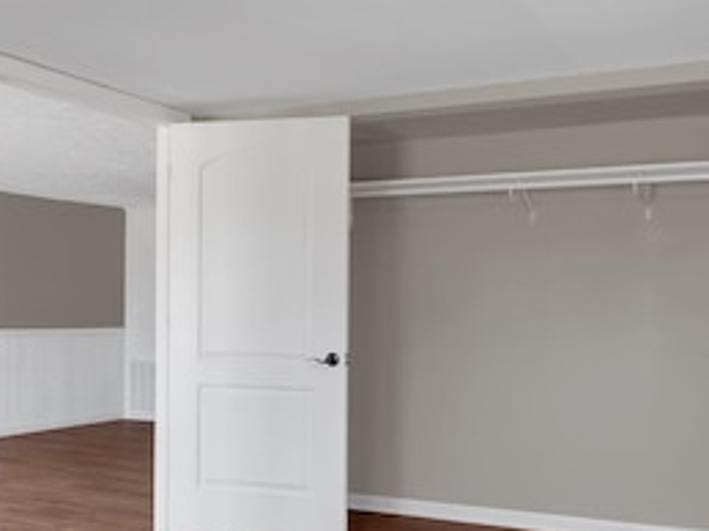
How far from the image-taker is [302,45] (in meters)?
3.41

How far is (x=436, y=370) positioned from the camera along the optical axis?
4686 mm

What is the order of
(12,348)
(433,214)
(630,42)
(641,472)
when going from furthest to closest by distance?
1. (12,348)
2. (433,214)
3. (641,472)
4. (630,42)

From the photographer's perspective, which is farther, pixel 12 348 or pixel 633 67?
pixel 12 348

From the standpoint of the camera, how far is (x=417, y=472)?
4.69m

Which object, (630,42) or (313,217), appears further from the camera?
(313,217)

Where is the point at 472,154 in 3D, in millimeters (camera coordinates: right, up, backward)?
(671, 601, -4673)

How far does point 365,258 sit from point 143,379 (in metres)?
4.81

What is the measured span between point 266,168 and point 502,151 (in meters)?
1.27

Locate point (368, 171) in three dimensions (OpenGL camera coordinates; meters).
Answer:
(0.11, 0.54, -5.05)

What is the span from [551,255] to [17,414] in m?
5.79

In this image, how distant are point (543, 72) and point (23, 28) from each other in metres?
1.99

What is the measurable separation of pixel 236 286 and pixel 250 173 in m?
0.54

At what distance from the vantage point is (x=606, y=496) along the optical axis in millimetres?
4060

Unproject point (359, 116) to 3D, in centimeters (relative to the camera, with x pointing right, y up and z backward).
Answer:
(5, 71, -421)

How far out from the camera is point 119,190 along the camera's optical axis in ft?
27.3

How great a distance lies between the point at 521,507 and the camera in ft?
14.2

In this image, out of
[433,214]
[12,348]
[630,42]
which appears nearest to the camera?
[630,42]

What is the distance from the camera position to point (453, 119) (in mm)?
4354

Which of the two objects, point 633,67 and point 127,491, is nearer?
point 633,67

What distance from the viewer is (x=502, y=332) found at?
176 inches

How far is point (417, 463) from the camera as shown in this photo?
15.4 feet

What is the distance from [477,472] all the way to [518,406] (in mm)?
450
